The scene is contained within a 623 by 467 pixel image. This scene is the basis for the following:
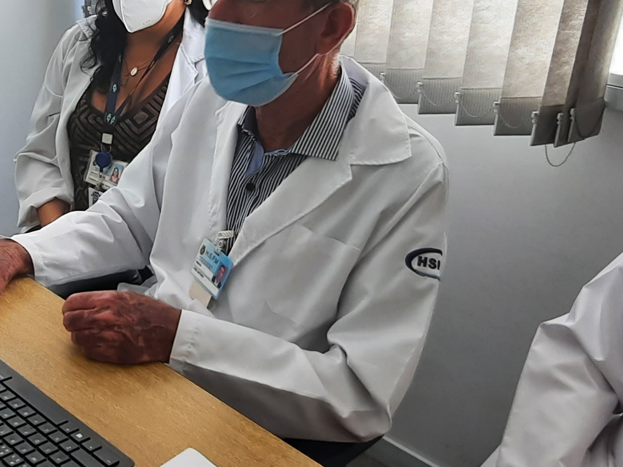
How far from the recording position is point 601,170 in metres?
1.68

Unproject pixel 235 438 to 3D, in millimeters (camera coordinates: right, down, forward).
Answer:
(-99, 253, 949)

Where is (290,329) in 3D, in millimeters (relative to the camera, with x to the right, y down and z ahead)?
(-41, 161, 1291)

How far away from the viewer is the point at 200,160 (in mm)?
1501

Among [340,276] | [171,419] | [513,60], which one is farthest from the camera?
[513,60]

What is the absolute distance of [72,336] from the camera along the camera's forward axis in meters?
1.10

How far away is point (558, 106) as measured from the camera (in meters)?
1.56

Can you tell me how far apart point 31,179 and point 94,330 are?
3.75 feet

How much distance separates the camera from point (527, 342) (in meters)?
1.86

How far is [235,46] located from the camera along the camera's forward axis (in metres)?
1.32

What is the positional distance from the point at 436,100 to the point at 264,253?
2.19 ft

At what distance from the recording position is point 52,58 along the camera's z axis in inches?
86.4

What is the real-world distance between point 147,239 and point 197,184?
0.22 m

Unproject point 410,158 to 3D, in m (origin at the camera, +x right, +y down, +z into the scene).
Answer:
(0.16, -0.13, 1.29)

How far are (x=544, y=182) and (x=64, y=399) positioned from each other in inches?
46.8

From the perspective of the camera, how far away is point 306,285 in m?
1.29

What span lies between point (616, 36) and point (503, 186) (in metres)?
0.41

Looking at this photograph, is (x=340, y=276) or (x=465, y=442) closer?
(x=340, y=276)

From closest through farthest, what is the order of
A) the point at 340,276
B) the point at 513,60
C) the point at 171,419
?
the point at 171,419, the point at 340,276, the point at 513,60

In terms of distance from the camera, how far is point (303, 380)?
3.79ft

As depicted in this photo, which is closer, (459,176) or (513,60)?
(513,60)

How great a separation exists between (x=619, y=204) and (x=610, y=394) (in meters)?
0.50

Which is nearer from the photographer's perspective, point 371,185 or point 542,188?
point 371,185
